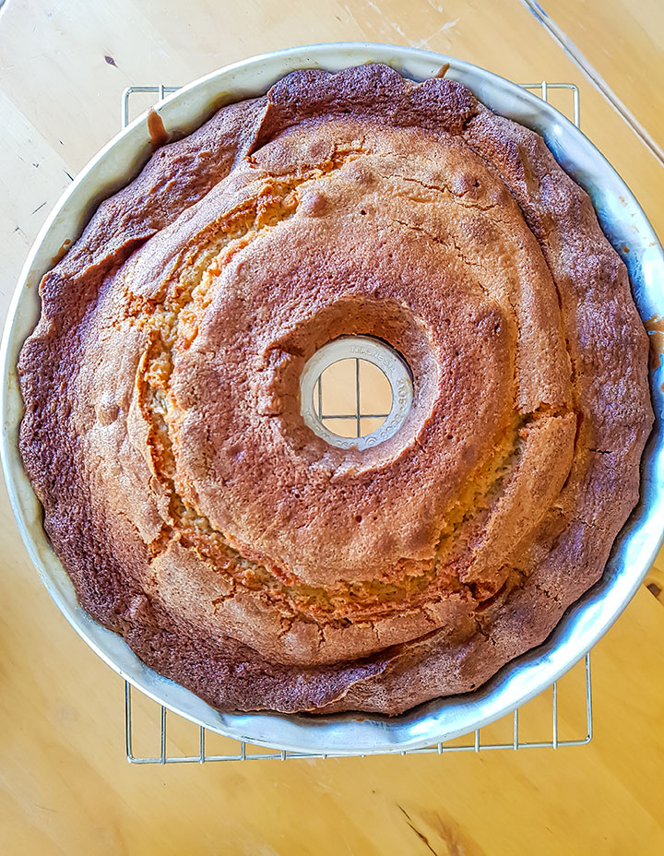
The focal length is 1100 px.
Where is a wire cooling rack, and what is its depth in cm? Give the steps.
Location: (237, 749)
Edges: (334, 754), (523, 85)
Apparent size = √((523 - 334)² + (754 - 85)²) = 695 px
Actual size ≈ 31.0 cm
Depth = focal length × actual size / apparent size = 1100 × 31.0 / 695 = 49.1 cm
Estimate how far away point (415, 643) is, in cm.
39.3
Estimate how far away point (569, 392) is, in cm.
38.7
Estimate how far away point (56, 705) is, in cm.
49.0
